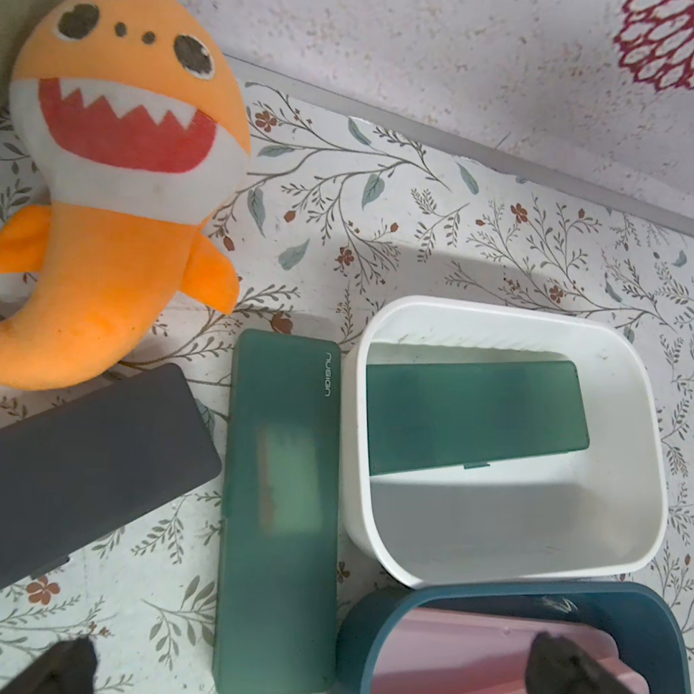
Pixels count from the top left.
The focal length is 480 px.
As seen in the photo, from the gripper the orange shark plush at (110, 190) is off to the left.
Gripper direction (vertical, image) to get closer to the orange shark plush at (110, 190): up.
